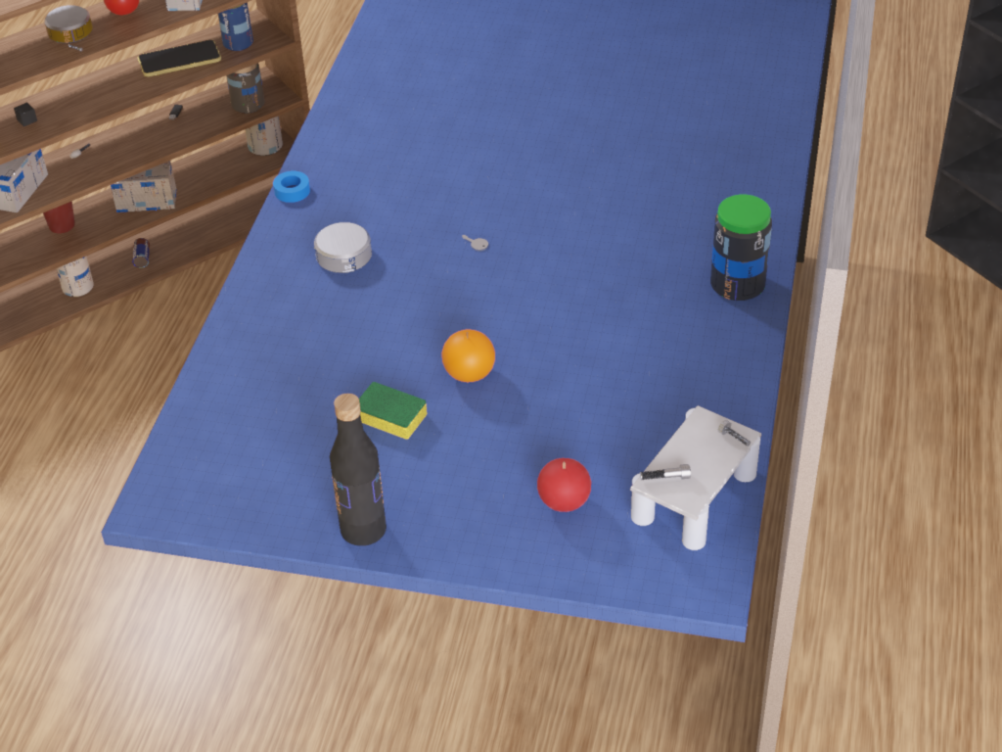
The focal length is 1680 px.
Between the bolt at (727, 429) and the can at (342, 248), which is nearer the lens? the bolt
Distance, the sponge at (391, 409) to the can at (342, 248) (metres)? 0.35 m
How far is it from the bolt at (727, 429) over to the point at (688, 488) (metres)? 0.11 m
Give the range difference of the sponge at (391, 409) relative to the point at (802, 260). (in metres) -1.25 m
